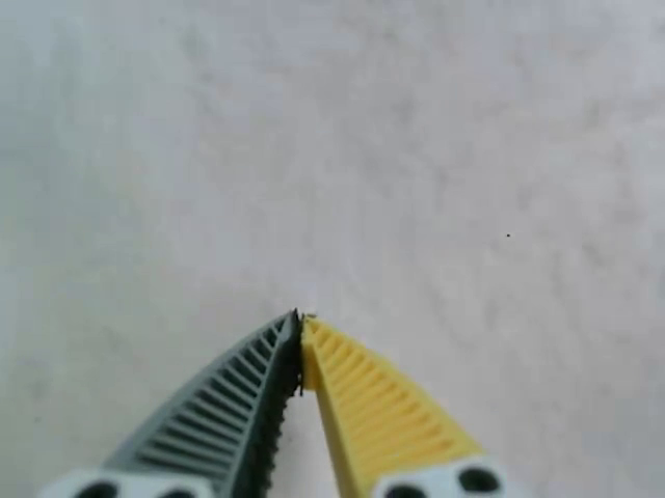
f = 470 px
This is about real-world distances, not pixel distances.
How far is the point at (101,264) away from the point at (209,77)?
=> 70 mm.
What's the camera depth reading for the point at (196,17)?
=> 162 mm.
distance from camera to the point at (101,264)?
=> 148 mm.
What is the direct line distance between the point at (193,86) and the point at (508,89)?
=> 103 mm.
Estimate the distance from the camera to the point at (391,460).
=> 85 mm.
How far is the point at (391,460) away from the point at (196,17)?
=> 152 mm.
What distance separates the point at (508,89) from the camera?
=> 151 mm.
